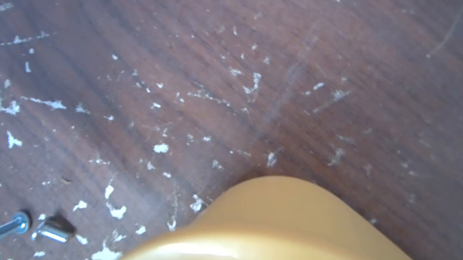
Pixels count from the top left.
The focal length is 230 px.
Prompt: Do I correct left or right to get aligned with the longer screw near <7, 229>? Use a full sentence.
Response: To bring the tool in line with the longer screw near <7, 229>, nudge it left.

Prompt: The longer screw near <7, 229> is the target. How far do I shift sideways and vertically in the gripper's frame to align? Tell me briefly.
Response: The gripper should go 13.6cm left and 2.6cm down.

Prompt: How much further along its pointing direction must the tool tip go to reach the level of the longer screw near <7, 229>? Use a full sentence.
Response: The approach-axis offset between the TCP and the longer screw near <7, 229> is 1.9cm.

